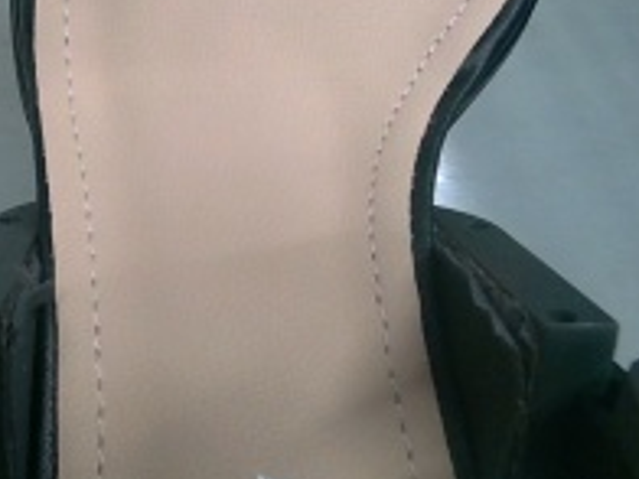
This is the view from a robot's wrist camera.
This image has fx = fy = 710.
Please tell me whether pixel column 53, row 79 or pixel column 591, row 17 is farther from the camera. Answer in a sentence. Answer: Pixel column 591, row 17 sits farther back.
Please tell me whether pixel column 542, row 17 or pixel column 383, row 272 is farther from the camera. Answer in a sentence. Answer: Pixel column 542, row 17 sits farther back.
Please tell me whether pixel column 526, row 216 or pixel column 360, row 470 is farther from the camera. Answer in a sentence. Answer: Pixel column 526, row 216 sits farther back.
What's the camera depth reading for pixel column 220, row 216? Measure in cm. Tell me briefly. Answer: 8.6 cm.
What distance is there between pixel column 53, row 79 and pixel column 383, row 272? Measure in cm. Tell me briefly. Answer: Looks like 4.7 cm.
I want to know how far pixel column 542, row 17 is from pixel column 360, row 470. Measure in cm. Answer in a sentence. Answer: That's roughly 22.2 cm.
Pixel column 526, row 216 and pixel column 591, row 17: distance? Measure in cm. Tell me briefly. Answer: Somewhere around 9.8 cm.
